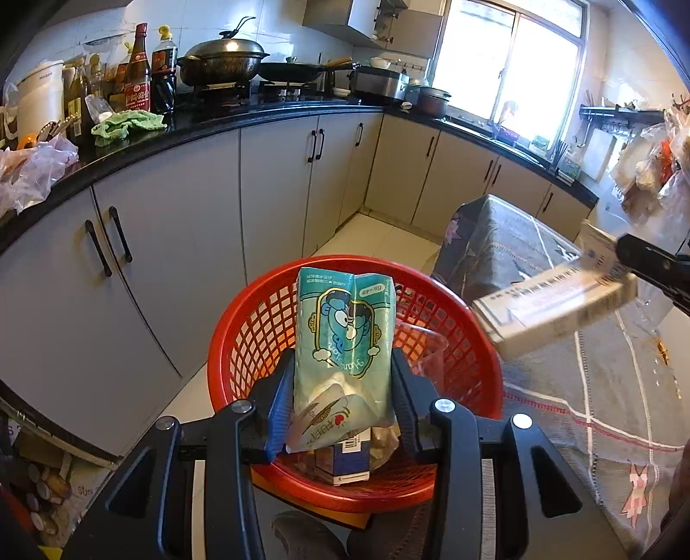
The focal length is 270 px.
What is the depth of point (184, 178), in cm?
46.8
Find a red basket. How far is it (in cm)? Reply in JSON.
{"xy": [259, 343], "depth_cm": 21.5}
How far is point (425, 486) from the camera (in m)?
0.10
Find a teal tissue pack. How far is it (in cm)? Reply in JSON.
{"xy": [346, 313], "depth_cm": 11.9}
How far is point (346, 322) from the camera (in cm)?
11.7
